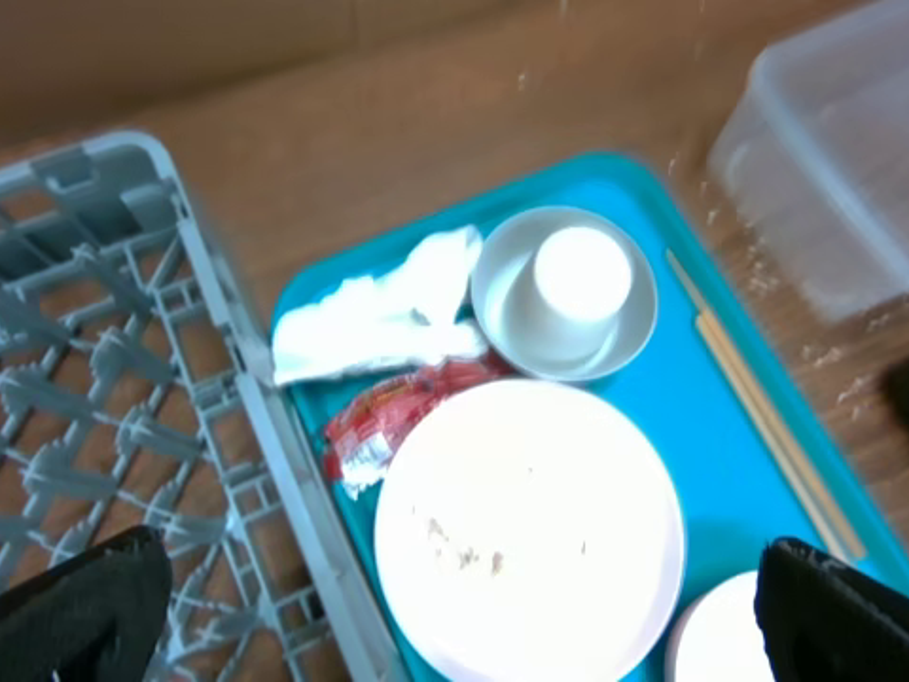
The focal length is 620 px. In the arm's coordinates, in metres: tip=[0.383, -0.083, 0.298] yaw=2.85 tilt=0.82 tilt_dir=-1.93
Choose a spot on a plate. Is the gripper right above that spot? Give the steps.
Plate: pixel (529, 518)
Where the gripper would land: (426, 567)
Error right in the picture ~ 0.063 m
Error up in the picture ~ 0.029 m
Picture right, in the arm's axes = (cos(yaw), sin(yaw)) = (cos(2.85), sin(2.85)) = (-0.958, 0.287)
Picture up, in the arm's axes = (-sin(yaw), cos(yaw)) = (-0.287, -0.958)
Move = error right * picture right + error up * picture up = 0.063 * (-0.958, 0.287) + 0.029 * (-0.287, -0.958) = (-0.069, -0.010) m
New position = tip + move = (0.383, -0.083) + (-0.069, -0.010) = (0.314, -0.093) m
Distance to move = sqrt((-0.069)**2 + (-0.010)**2) = 0.070 m
Lined up (within 0.02 m)? 0.070 >= 0.02, so no
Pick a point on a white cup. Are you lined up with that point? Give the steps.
White cup: pixel (574, 277)
Where the gripper would land: (426, 567)
Error right in the picture ~ 0.079 m
Error up in the picture ~ 0.155 m
Picture right, in the arm's axes = (cos(yaw), sin(yaw)) = (cos(2.85), sin(2.85)) = (-0.958, 0.287)
Picture up, in the arm's axes = (-sin(yaw), cos(yaw)) = (-0.287, -0.958)
Move = error right * picture right + error up * picture up = 0.079 * (-0.958, 0.287) + 0.155 * (-0.287, -0.958) = (-0.120, -0.126) m
New position = tip + move = (0.383, -0.083) + (-0.120, -0.126) = (0.263, -0.209) m
Distance to move = sqrt((-0.120)**2 + (-0.126)**2) = 0.174 m
Lined up (within 0.02 m)? 0.174 >= 0.02, so no
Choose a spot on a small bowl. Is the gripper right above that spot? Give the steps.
Small bowl: pixel (499, 275)
Where the gripper would land: (426, 567)
Error right in the picture ~ 0.041 m
Error up in the picture ~ 0.178 m
Picture right, in the arm's axes = (cos(yaw), sin(yaw)) = (cos(2.85), sin(2.85)) = (-0.958, 0.287)
Picture up, in the arm's axes = (-sin(yaw), cos(yaw)) = (-0.287, -0.958)
Move = error right * picture right + error up * picture up = 0.041 * (-0.958, 0.287) + 0.178 * (-0.287, -0.958) = (-0.090, -0.159) m
New position = tip + move = (0.383, -0.083) + (-0.090, -0.159) = (0.293, -0.242) m
Distance to move = sqrt((-0.090)**2 + (-0.159)**2) = 0.183 m
Lined up (within 0.02 m)? 0.183 >= 0.02, so no
